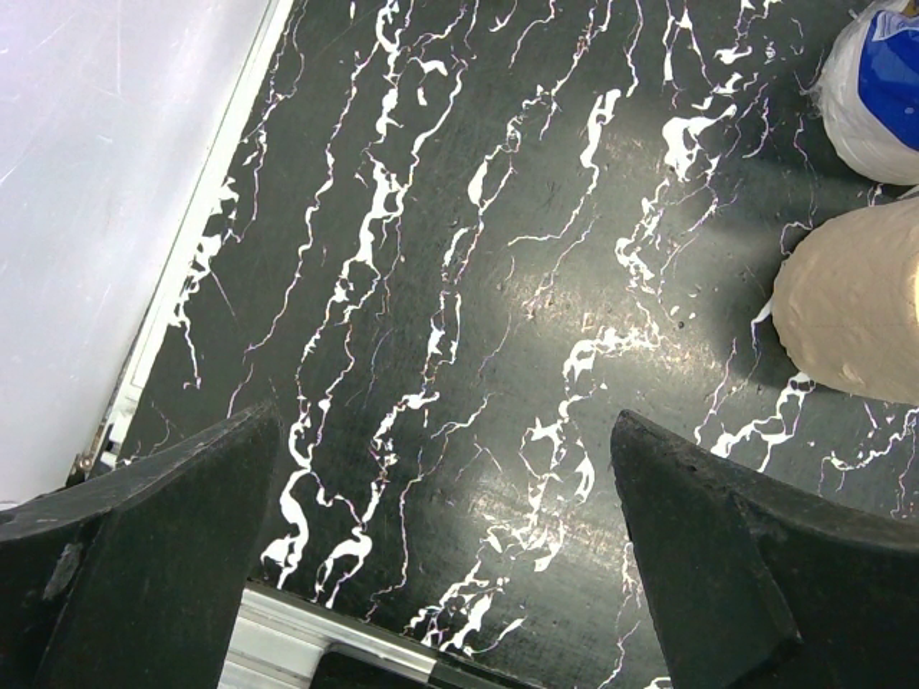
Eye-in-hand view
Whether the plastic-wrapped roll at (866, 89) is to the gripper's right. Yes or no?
Yes
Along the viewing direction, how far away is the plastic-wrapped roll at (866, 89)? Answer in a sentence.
The depth is 291 mm.
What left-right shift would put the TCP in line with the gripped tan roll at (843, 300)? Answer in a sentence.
It comes to 205 mm right.
